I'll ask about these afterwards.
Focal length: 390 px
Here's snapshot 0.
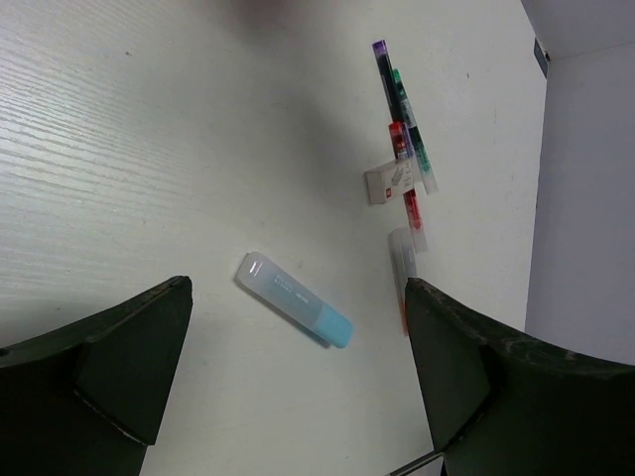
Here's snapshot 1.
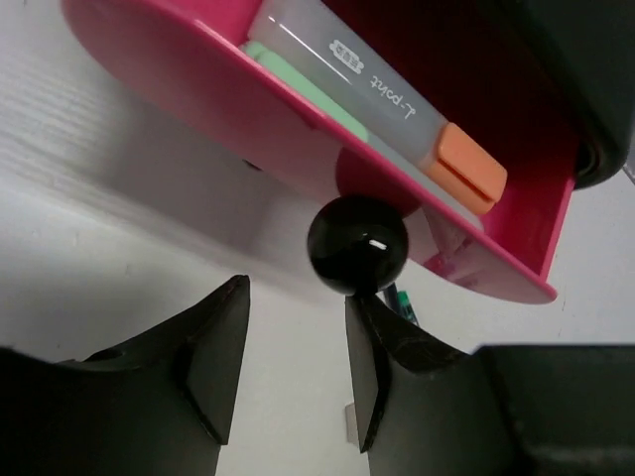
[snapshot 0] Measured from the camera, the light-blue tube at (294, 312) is 27.8 centimeters away.
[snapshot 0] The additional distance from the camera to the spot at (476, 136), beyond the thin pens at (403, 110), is 15.8 centimeters.
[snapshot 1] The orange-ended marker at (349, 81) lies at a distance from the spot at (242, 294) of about 8.1 centimeters.
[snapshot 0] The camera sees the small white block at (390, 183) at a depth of 35.3 centimeters.
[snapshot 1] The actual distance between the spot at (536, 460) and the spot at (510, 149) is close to 17.3 centimeters.
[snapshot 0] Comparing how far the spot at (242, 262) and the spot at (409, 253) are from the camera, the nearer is the spot at (242, 262).
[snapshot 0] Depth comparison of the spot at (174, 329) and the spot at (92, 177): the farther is the spot at (92, 177).
